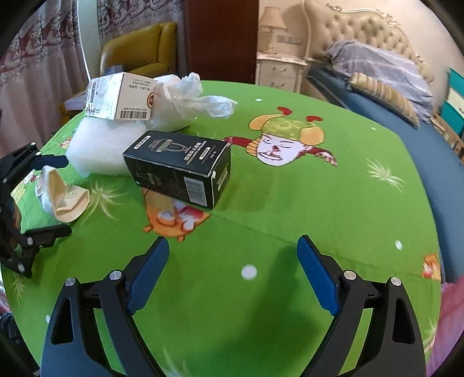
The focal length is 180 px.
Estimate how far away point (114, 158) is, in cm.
13.8
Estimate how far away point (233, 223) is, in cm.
13.1
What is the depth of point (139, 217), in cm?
13.2
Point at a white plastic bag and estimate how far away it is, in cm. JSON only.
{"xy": [97, 147], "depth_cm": 13.3}
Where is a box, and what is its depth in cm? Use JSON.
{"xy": [187, 168], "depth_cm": 11.1}
